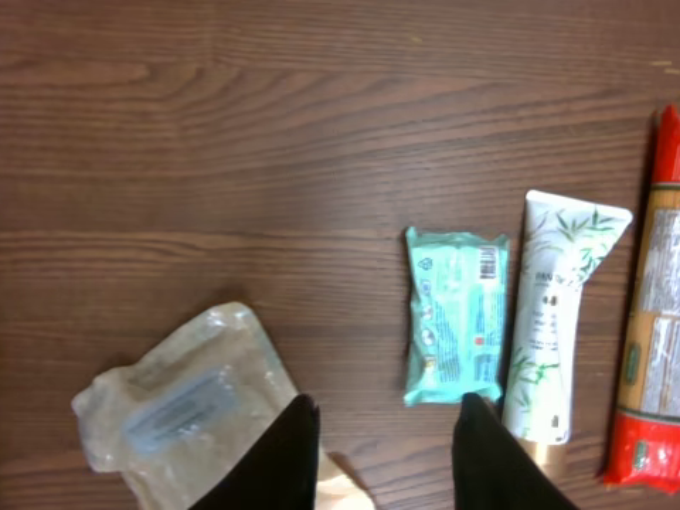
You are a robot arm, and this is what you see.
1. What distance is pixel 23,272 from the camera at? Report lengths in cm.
35.0 centimeters
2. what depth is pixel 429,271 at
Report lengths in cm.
33.2 centimeters
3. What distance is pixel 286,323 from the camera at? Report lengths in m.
0.355 meters
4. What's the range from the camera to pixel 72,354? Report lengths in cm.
35.2 centimeters
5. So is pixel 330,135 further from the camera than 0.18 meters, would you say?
yes
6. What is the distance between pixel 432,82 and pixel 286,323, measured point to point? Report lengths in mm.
217 millimeters
